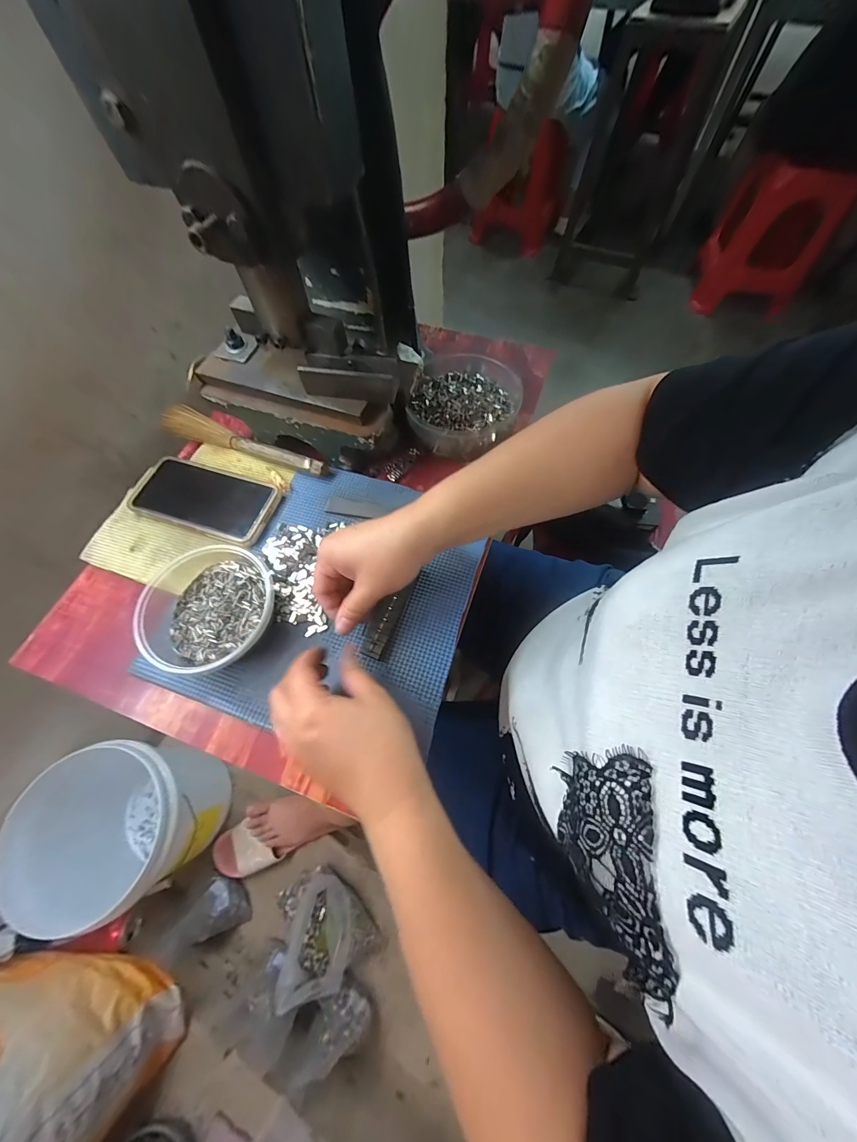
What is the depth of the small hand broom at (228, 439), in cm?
43.2
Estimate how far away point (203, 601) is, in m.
0.31
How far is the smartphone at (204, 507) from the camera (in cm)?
40.3
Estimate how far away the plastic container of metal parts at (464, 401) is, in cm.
43.9
